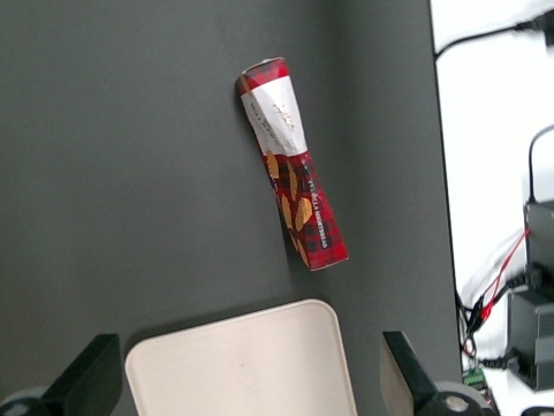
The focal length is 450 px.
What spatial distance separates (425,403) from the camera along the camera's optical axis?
0.361ft

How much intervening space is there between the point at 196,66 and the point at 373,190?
0.846 ft

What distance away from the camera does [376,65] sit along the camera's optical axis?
1.725 feet

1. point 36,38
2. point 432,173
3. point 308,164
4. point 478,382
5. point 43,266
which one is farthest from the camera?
point 478,382

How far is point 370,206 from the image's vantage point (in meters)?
0.555

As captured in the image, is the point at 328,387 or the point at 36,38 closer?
the point at 36,38

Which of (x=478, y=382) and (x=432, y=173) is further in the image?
(x=478, y=382)

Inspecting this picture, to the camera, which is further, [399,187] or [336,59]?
[399,187]

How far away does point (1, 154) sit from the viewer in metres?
0.494

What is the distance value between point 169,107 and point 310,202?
202 millimetres

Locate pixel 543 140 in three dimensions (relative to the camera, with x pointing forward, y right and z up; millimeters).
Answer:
(572, 346, 88)

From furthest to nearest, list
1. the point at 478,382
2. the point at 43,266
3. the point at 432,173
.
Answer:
the point at 478,382, the point at 432,173, the point at 43,266

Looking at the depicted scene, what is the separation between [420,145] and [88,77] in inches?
15.67

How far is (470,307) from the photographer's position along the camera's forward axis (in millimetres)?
598

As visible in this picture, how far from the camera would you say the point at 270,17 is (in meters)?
0.503

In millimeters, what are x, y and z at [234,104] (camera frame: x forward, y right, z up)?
(515, -49, 120)

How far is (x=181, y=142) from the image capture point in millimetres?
515

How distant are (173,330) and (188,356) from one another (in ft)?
0.128

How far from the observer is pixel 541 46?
0.550 metres

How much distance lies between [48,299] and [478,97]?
1.889ft

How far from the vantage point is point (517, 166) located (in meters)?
0.574

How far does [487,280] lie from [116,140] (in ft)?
1.651

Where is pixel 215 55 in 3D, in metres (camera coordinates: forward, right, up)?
(0.503, -0.069, 0.173)
